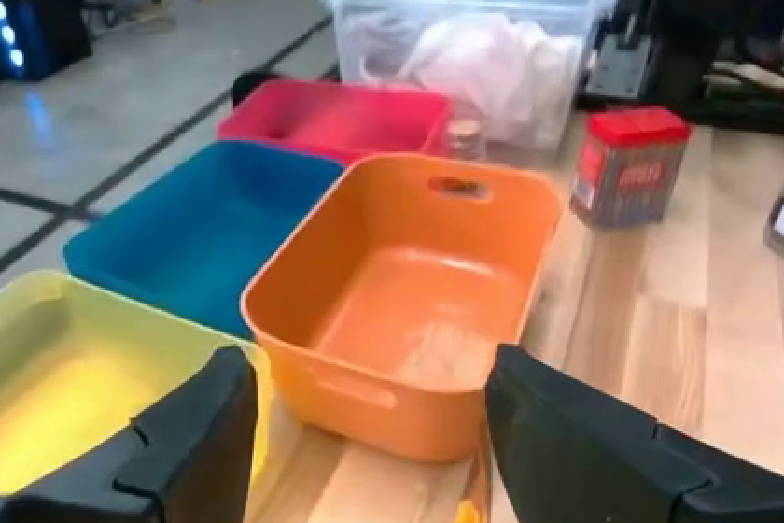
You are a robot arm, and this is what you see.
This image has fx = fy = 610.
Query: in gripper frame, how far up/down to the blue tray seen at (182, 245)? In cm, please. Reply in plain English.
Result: The up/down move of the end effector in its own frame that lines it up with the blue tray seen at (182, 245) is 9.1 cm down.
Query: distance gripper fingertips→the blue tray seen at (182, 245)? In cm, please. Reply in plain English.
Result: From the fingertips, the distance to the blue tray seen at (182, 245) comes to 39.9 cm.
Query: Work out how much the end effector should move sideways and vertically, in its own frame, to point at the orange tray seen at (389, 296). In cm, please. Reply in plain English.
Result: The sideways and vertical offset from the gripper's axis to the orange tray seen at (389, 296) is 4.3 cm to the right and 11.0 cm down.
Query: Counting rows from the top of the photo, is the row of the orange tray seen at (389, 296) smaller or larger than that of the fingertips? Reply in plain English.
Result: The row number is smaller for the orange tray seen at (389, 296).
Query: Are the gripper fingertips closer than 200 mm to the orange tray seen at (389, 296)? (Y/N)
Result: N
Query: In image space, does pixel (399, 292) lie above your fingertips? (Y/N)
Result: Y.
